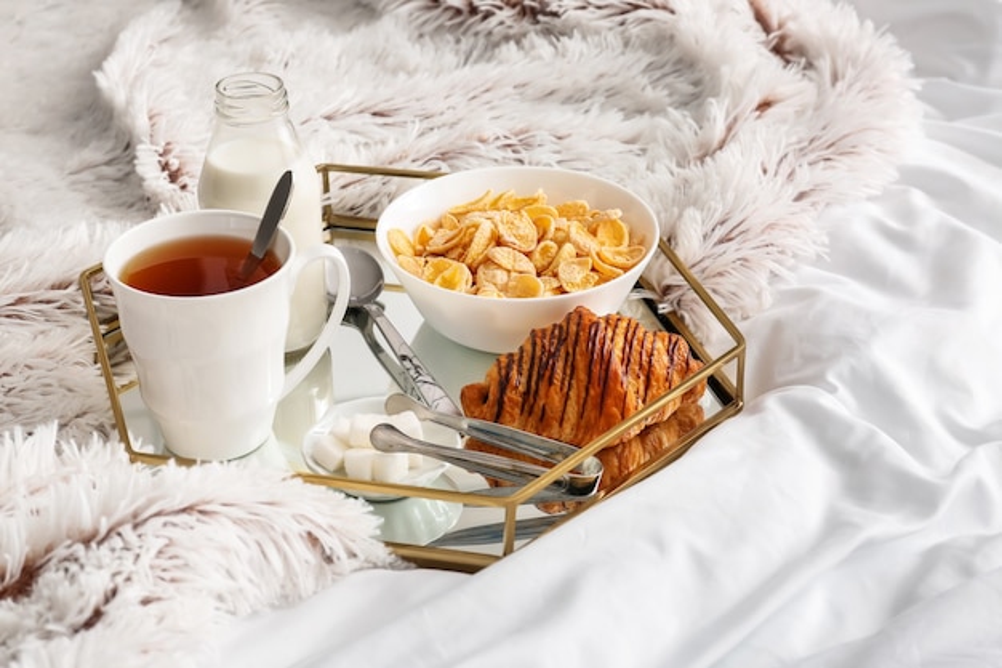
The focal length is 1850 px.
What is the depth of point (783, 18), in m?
1.27
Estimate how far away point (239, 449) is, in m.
0.86
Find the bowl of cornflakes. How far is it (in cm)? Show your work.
Pixel: (514, 250)
Edge pixels: (383, 257), (658, 237)
Apparent span = √((658 − 383)² + (257 − 237)²) = 276 px
Real span ≈ 14.4 cm
Depth = focal length × real span / apparent span = 1850 × 14.4 / 276 = 96.5 cm
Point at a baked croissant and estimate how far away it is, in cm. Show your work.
Pixel: (591, 390)
Edge pixels: (463, 390), (703, 390)
Apparent span = 703 − 463 = 240 px
Real span ≈ 11.3 cm
Depth = focal length × real span / apparent span = 1850 × 11.3 / 240 = 87.1 cm
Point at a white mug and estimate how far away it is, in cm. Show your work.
Pixel: (216, 338)
Edge pixels: (213, 210), (220, 457)
Apparent span = √((220 − 213)² + (457 − 210)²) = 247 px
Real span ≈ 11.1 cm
Depth = focal length × real span / apparent span = 1850 × 11.1 / 247 = 83.1 cm
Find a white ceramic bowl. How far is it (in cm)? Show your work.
Pixel: (511, 311)
Edge pixels: (392, 269), (655, 231)
Apparent span = √((655 − 392)² + (269 − 231)²) = 266 px
Real span ≈ 13.6 cm
Depth = focal length × real span / apparent span = 1850 × 13.6 / 266 = 94.6 cm
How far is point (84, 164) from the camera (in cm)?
120.4
